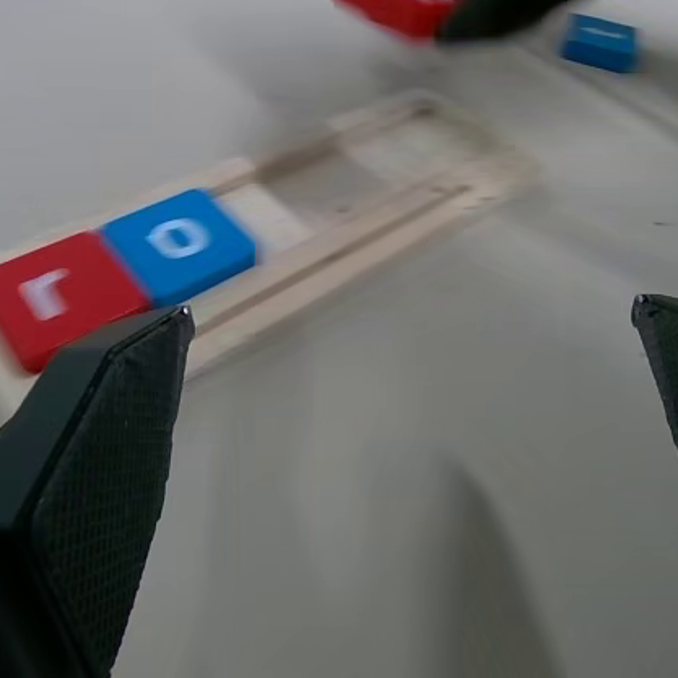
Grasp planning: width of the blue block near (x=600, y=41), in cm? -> About 3.2 cm
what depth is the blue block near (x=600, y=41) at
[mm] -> About 280 mm
